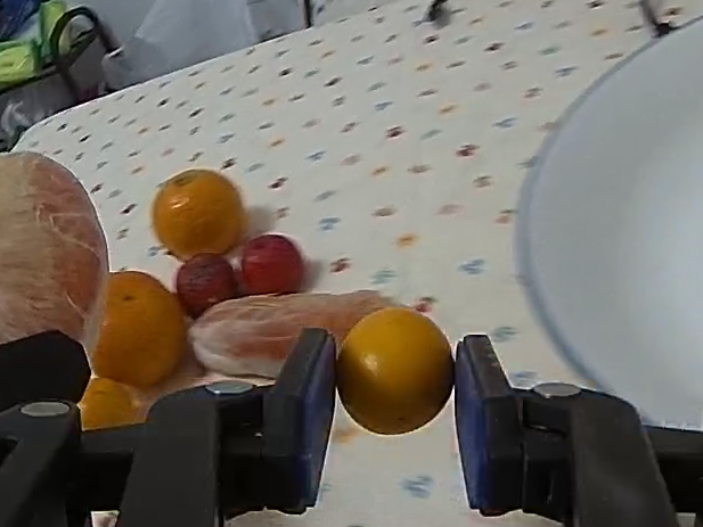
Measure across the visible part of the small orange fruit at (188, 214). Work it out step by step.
Physical size ≈ 3.8 cm
Opposite edges: (151, 220), (243, 207)
Size in the image = √((243 − 151)² + (220 − 207)²) = 93 px
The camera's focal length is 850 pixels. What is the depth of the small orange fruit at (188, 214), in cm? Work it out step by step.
Distance from the camera = focal length × physical size / size in the image = 850 × 3.8 / 93 = 34.7 cm
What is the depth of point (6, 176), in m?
0.208
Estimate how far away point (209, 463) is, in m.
0.079
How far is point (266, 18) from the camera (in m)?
1.610
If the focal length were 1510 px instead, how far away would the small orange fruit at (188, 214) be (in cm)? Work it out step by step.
Distance from the camera = focal length × physical size / size in the image = 1510 × 3.8 / 93 = 61.7 cm
